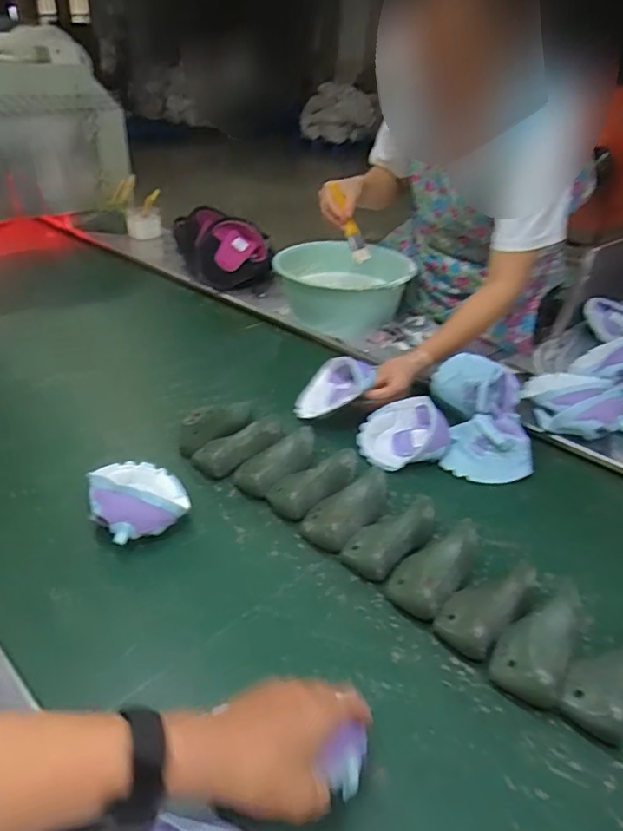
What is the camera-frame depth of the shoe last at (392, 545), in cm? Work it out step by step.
Opposite edges: (354, 572), (431, 501)
Actual span across the line of sight ~ 13.2 cm
Span in the image = sqrt((431 - 354)**2 + (572 - 501)**2) = 105 px
Focal length ~ 570 px
Distance = focal length * actual span / span in the image = 570 * 13.2 / 105 = 71.7 cm
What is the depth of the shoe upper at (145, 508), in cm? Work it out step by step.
Opposite edges: (88, 503), (191, 503)
Actual span across the line of sight ~ 13.5 cm
Span in the image = 191 - 88 = 103 px
Distance = focal length * actual span / span in the image = 570 * 13.5 / 103 = 74.7 cm
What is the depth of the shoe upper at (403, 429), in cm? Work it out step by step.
Opposite edges: (357, 446), (448, 422)
Actual span across the line of sight ~ 14.7 cm
Span in the image = sqrt((448 - 357)**2 + (446 - 422)**2) = 94 px
Distance = focal length * actual span / span in the image = 570 * 14.7 / 94 = 89.1 cm
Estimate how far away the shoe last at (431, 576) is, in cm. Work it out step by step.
Opposite edges: (472, 523), (401, 610)
Actual span across the line of sight ~ 13.4 cm
Span in the image = sqrt((472 - 401)**2 + (610 - 523)**2) = 112 px
Distance = focal length * actual span / span in the image = 570 * 13.4 / 112 = 68.2 cm
